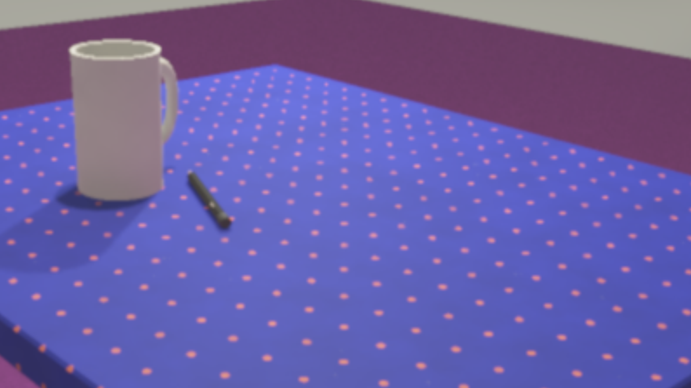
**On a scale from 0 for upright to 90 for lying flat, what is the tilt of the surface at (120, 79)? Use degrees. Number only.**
0

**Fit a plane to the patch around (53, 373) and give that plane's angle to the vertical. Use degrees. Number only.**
0

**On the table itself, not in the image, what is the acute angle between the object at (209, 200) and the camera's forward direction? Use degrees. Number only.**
22

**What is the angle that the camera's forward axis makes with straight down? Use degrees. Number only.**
71

